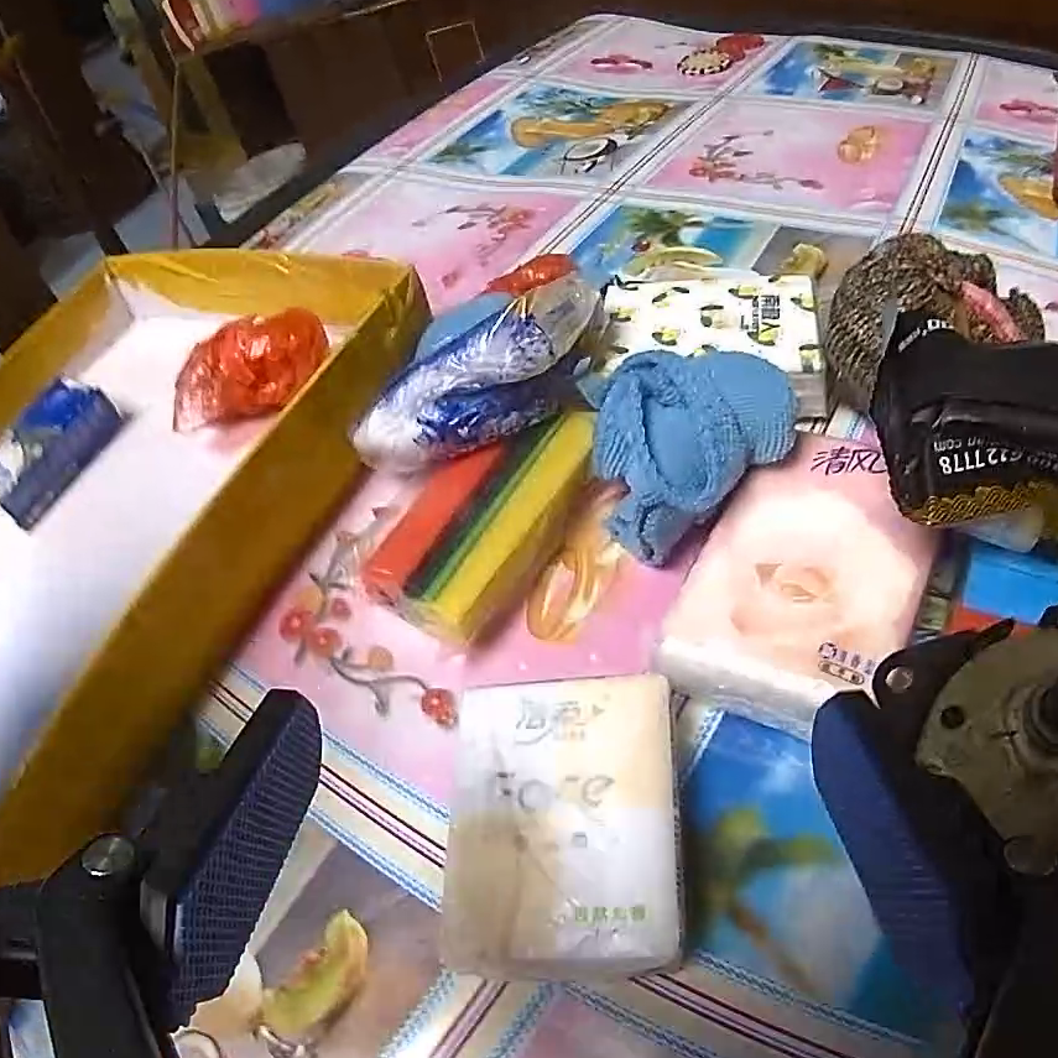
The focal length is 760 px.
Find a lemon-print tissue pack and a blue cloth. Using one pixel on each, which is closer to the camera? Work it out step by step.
Lemon-print tissue pack: pixel (736, 323), depth: about 22.9 cm
Blue cloth: pixel (673, 433), depth: about 18.2 cm
Compare the depths: 18.2 < 22.9
Answer: blue cloth
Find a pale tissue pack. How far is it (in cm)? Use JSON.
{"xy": [563, 828], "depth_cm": 14.5}
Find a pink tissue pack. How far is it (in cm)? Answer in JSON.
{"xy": [798, 606], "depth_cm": 16.1}
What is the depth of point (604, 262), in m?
0.321
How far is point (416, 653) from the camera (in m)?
0.207
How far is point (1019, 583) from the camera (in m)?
0.154
